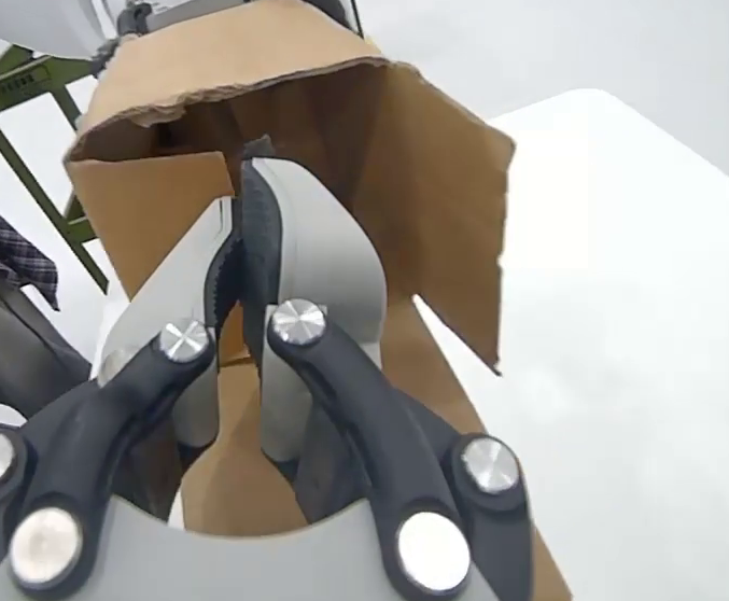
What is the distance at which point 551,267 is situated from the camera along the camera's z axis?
0.43m

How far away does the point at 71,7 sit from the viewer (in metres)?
0.29

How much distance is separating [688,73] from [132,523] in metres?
1.59

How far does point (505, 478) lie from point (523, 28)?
1787 millimetres

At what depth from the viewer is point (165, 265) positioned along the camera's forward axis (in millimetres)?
97

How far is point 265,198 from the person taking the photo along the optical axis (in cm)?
10.1

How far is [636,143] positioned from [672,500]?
30.3cm

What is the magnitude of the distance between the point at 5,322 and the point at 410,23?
170.0cm

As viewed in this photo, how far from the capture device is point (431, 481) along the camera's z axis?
0.07 metres

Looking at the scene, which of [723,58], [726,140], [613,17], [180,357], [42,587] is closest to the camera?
[42,587]

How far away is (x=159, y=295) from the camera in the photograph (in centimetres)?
9.1

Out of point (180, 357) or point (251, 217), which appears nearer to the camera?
point (180, 357)

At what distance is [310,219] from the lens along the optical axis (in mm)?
96

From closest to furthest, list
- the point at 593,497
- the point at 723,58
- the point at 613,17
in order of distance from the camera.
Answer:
the point at 593,497 < the point at 723,58 < the point at 613,17

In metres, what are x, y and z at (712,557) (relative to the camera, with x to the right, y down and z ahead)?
(0.175, 0.129, 0.305)

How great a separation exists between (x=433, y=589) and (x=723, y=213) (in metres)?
0.46

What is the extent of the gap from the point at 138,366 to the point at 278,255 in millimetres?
32

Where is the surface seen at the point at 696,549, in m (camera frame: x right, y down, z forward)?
(0.169, 0.127, 0.309)

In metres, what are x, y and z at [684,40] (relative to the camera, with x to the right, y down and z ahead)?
(0.852, -0.678, 1.352)

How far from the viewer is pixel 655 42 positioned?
1.37 metres

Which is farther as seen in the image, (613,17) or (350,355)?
(613,17)

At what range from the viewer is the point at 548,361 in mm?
389

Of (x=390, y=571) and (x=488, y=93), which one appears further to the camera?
(x=488, y=93)
